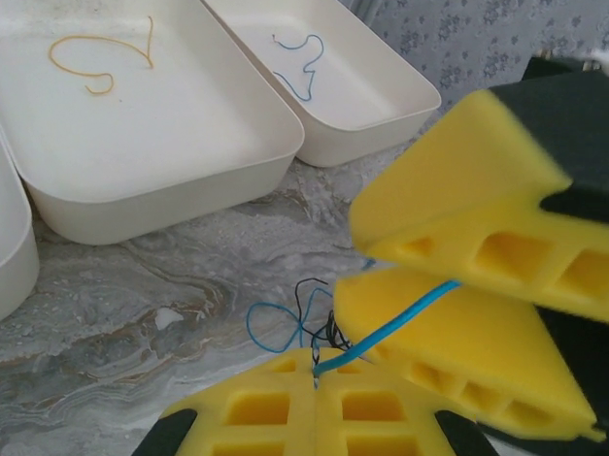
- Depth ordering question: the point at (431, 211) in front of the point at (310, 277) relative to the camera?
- Yes
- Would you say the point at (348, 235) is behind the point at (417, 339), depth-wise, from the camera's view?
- Yes
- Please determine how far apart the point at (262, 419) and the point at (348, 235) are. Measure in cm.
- About 37.0 cm
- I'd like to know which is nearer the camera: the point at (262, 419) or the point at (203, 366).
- The point at (262, 419)
